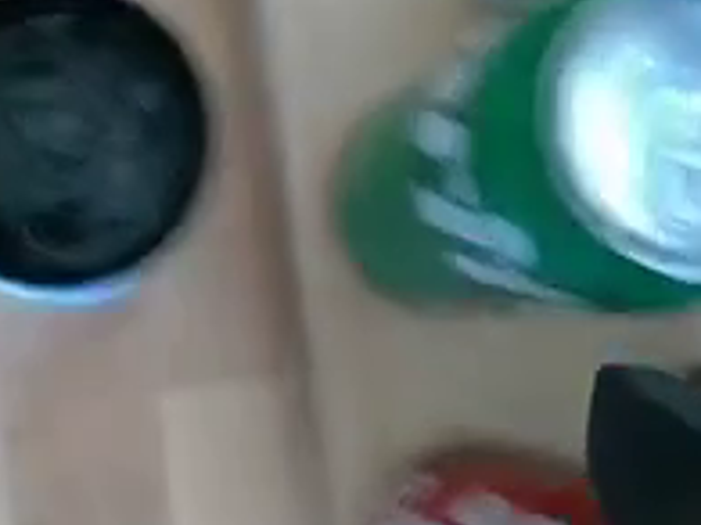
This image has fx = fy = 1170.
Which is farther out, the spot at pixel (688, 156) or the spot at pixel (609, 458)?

the spot at pixel (688, 156)

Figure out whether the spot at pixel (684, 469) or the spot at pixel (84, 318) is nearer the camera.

the spot at pixel (684, 469)

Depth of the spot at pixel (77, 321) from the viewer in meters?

0.346m

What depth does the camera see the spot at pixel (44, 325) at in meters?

0.343m

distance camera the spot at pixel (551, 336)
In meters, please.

0.337m

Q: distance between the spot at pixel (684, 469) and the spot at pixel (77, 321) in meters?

0.271m

